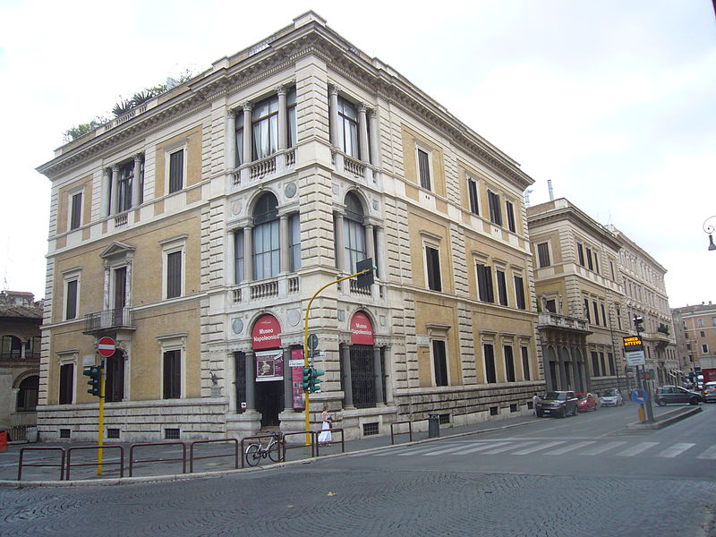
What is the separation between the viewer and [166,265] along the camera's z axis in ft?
94.9

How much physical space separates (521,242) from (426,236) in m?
13.5

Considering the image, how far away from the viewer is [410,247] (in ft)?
93.0

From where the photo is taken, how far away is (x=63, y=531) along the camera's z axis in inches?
349

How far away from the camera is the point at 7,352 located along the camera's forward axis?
40719 mm

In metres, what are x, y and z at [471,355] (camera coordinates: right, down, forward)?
(5.91, 4.55, 31.34)

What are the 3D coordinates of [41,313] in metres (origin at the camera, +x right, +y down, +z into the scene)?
(-22.46, 3.21, 42.66)

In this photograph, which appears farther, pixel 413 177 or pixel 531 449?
pixel 413 177

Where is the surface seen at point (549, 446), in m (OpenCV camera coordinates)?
(5.51, 5.12, 17.31)

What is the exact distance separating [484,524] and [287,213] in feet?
57.9

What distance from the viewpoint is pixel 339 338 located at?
2281 cm

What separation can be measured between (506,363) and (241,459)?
21.9 meters

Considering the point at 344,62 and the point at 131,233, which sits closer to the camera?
the point at 344,62

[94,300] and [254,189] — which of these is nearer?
[254,189]

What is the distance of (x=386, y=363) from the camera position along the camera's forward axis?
25.6 m

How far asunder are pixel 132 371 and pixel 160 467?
13.4 metres

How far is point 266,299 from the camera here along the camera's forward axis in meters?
23.8

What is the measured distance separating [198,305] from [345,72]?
39.9 ft

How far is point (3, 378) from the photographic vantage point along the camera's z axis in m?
39.7

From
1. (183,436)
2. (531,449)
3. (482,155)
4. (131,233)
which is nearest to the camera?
(531,449)

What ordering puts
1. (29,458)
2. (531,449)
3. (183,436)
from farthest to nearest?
1. (183,436)
2. (29,458)
3. (531,449)

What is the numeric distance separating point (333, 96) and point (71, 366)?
66.4 feet

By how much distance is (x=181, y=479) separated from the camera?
14312 millimetres
